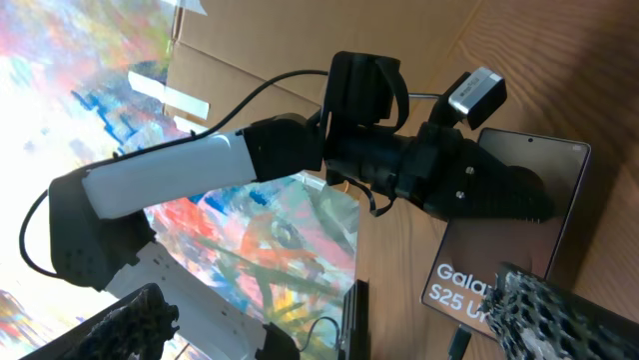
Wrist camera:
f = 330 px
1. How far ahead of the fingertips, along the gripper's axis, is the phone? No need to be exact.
Looks like 15 centimeters.
